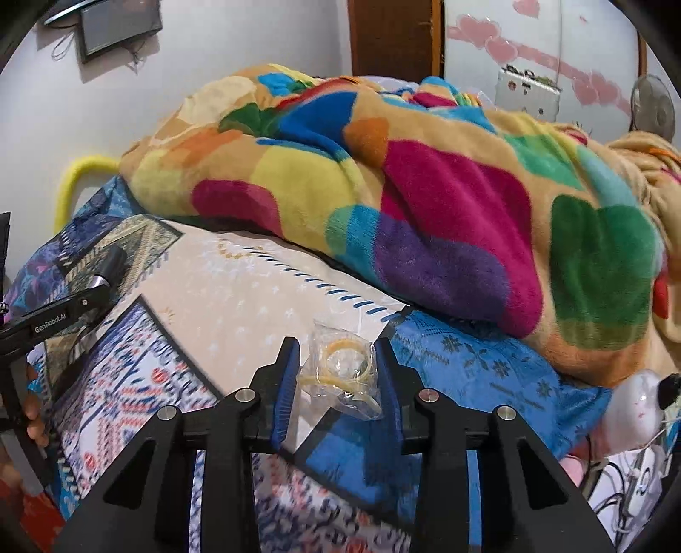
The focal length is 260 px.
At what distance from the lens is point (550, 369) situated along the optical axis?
0.128 meters

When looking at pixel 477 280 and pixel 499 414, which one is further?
pixel 477 280

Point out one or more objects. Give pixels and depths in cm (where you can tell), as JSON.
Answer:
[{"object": "blue patterned pillow", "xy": [490, 374], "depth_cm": 13.2}, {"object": "clear crumpled plastic bag", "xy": [341, 374]}, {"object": "bottle", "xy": [113, 260], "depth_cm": 20.3}, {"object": "big multicoloured fleece blanket", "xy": [425, 192], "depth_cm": 19.4}]

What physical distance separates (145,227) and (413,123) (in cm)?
33.5

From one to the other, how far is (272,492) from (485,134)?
1.056ft

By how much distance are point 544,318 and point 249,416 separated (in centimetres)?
20.7

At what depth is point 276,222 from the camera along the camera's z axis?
252 millimetres

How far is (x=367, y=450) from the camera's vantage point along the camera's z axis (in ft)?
0.377

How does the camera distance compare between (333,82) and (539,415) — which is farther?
(333,82)

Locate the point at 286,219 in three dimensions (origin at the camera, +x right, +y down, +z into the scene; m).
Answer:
(-0.045, -0.061, 0.248)

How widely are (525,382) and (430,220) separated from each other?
137 millimetres

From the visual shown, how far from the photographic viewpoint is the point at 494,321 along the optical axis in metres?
0.167

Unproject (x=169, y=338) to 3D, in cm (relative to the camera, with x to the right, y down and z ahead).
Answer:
(-12.3, 4.2, 16.6)

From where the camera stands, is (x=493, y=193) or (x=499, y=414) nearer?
(x=499, y=414)

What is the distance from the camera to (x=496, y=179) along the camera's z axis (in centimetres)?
17.8

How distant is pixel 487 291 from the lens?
6.50 inches

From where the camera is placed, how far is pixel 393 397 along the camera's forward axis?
77 mm

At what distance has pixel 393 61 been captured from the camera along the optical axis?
1.681m
